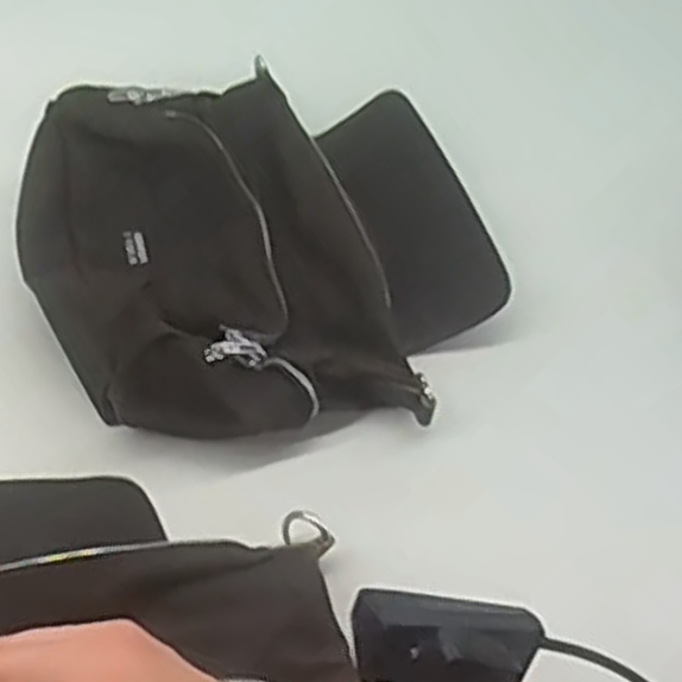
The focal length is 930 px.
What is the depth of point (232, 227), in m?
0.618
